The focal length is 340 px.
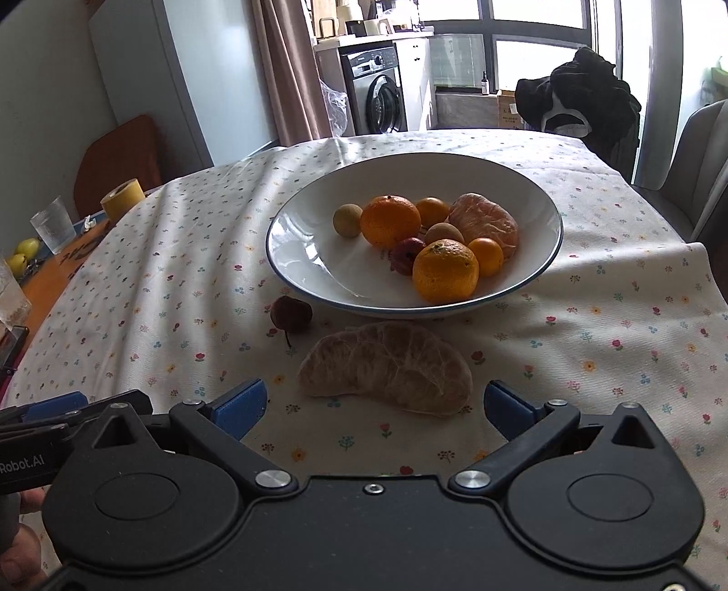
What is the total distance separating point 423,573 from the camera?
35 millimetres

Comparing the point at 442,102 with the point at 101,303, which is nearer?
the point at 101,303

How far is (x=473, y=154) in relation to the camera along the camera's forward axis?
385 millimetres

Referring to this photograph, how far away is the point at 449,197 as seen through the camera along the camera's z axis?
0.283 metres

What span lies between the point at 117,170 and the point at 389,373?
121.5cm

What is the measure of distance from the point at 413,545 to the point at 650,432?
0.066m

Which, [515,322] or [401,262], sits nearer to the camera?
[515,322]

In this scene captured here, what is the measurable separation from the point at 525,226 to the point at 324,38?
1688 mm

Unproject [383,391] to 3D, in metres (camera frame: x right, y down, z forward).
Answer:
(0.005, 0.046, 0.165)

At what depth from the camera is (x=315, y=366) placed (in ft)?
0.572

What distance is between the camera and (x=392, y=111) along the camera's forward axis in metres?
1.812

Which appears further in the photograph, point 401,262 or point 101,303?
point 101,303

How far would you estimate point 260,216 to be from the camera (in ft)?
1.077

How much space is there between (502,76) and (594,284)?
9.139 feet

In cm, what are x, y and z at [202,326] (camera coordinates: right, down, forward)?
(-12.6, 2.0, 22.8)

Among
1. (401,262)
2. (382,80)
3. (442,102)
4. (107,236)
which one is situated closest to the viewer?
(401,262)

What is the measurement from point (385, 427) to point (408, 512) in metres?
0.113

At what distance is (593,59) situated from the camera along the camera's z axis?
0.735 meters

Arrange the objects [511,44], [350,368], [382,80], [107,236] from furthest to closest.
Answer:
[511,44] → [382,80] → [107,236] → [350,368]

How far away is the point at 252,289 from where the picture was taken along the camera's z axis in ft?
0.821

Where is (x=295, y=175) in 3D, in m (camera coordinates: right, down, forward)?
(-0.099, -0.158, 0.406)

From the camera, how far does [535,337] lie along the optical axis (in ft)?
0.594

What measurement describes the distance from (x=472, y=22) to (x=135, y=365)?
9.567 ft
